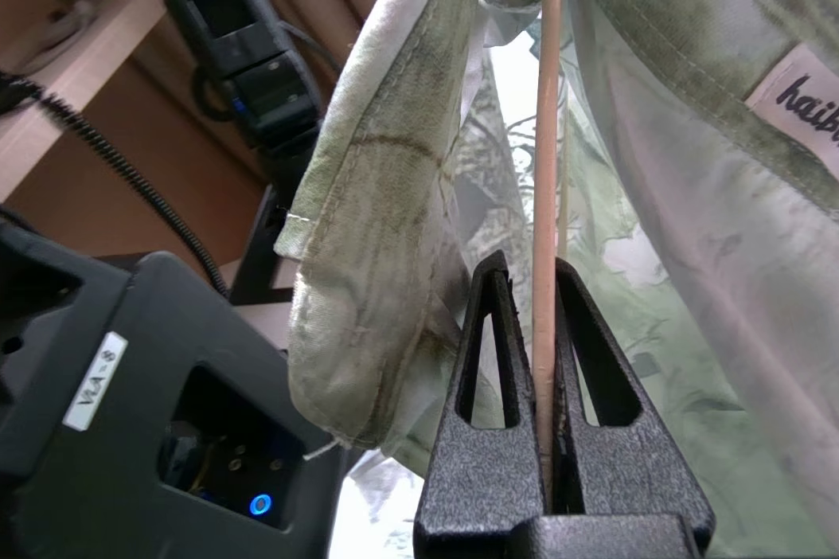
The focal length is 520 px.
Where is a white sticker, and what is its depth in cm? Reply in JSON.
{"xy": [99, 375], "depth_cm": 21.8}
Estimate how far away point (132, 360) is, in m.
0.23
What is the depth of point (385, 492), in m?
0.39
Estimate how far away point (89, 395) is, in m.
0.21
